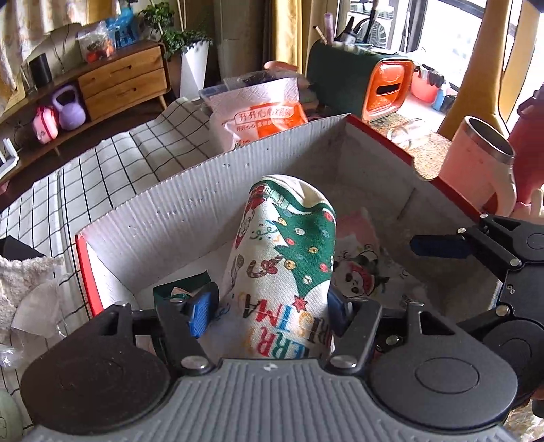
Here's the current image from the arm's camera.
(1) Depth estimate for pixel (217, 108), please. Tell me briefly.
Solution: Maybe 28.2 centimeters.
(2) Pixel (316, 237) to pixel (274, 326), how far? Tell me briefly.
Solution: Roughly 5.5 centimeters.
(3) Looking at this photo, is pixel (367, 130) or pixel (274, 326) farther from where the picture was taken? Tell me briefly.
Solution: It would be pixel (367, 130).
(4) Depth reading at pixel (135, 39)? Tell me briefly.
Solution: It's 113.6 centimeters away.
